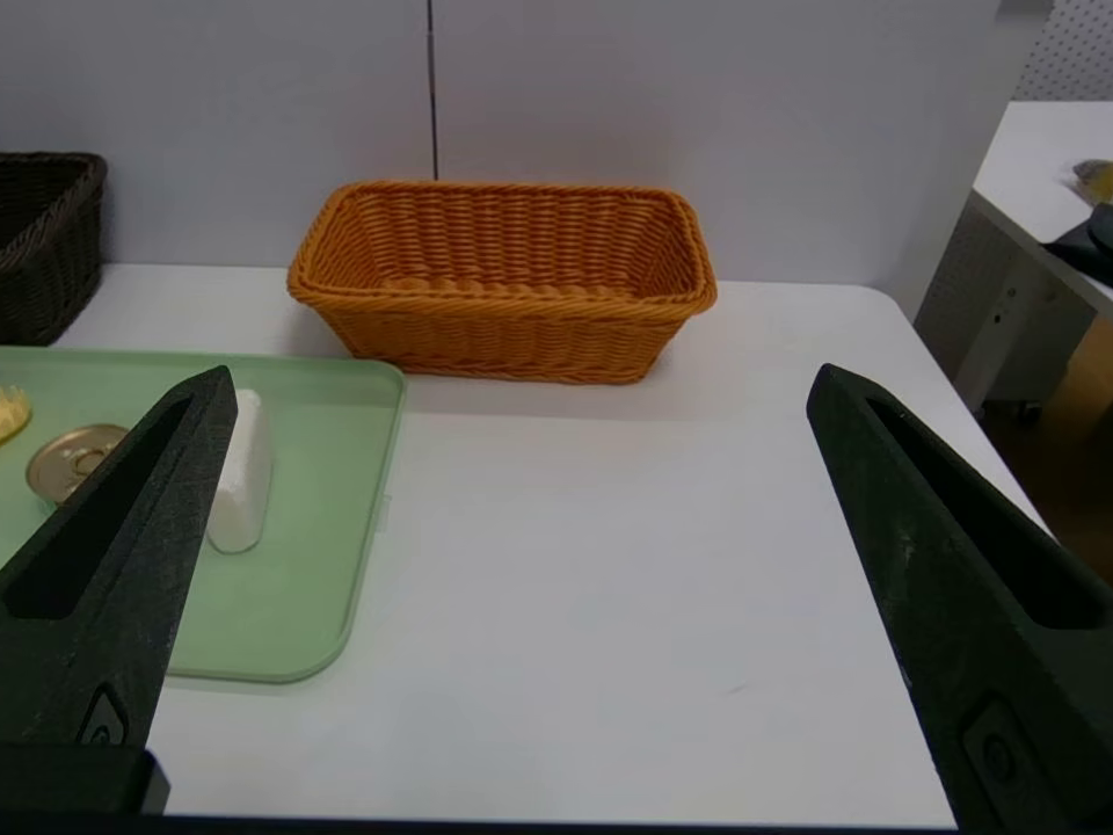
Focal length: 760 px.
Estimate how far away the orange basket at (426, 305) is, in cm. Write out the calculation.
Real span: about 28.9 cm
Edges: (289, 274), (715, 289)
Span in pixels = sqrt((715 - 289)^2 + (289 - 274)^2) = 426 px
Distance from the camera = focal length * real span / span in pixels = 760 * 28.9 / 426 = 51.6 cm
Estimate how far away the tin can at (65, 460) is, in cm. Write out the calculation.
Real span: about 5.7 cm
Edges: (35, 492), (100, 424)
Span in pixels = sqrt((100 - 35)^2 + (492 - 424)^2) = 94 px
Distance from the camera = focal length * real span / span in pixels = 760 * 5.7 / 94 = 46.1 cm
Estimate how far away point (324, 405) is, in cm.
54.7
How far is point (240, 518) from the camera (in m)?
0.424
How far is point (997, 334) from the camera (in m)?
0.905
